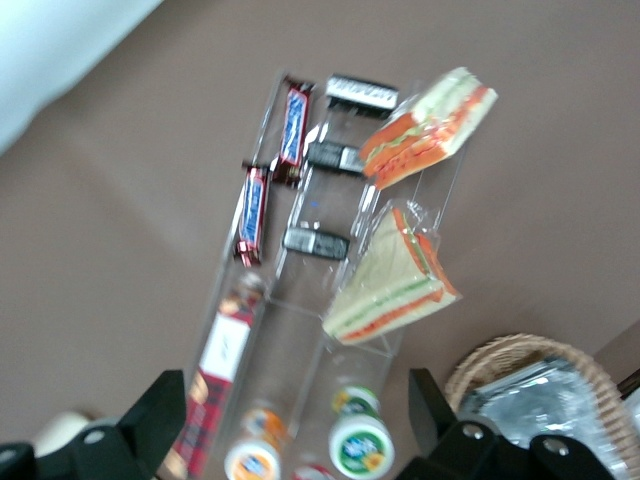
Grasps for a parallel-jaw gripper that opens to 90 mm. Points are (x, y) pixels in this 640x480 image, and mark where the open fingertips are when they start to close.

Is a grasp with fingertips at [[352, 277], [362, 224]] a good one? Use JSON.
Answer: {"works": false, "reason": "slips"}

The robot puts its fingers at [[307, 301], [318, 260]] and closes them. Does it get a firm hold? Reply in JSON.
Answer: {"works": false, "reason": "finger_hits_object"}

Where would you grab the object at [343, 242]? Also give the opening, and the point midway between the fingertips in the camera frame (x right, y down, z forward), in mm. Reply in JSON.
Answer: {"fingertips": [[312, 262], [320, 219]], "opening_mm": 52, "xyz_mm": [-9, 1, 453]}

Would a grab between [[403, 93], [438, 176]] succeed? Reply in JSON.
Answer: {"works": true}

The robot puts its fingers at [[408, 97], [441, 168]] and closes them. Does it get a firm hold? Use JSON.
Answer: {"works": true}

